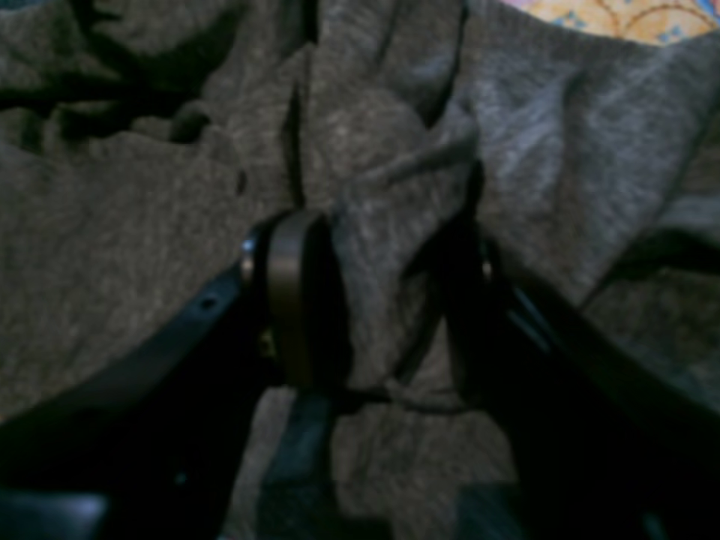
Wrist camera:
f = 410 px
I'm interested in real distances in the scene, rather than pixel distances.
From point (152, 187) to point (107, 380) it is 9.9 centimeters.
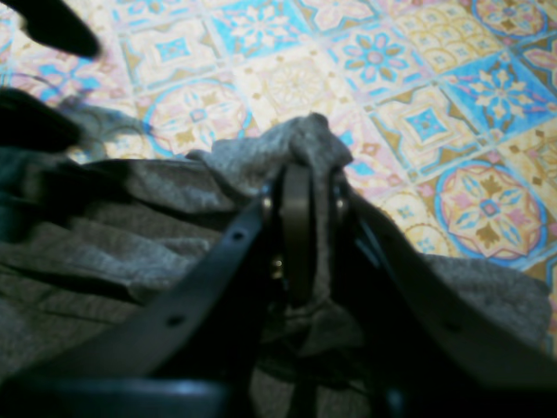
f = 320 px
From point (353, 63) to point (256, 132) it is 12.6 centimeters.
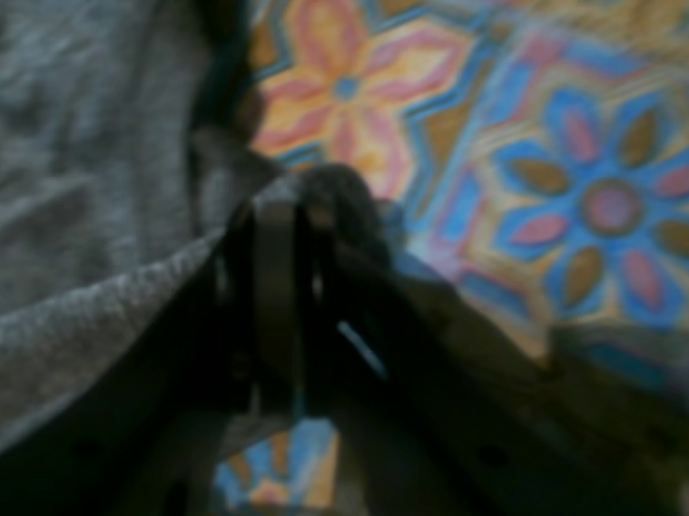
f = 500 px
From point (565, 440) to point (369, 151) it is 10.4 centimeters.
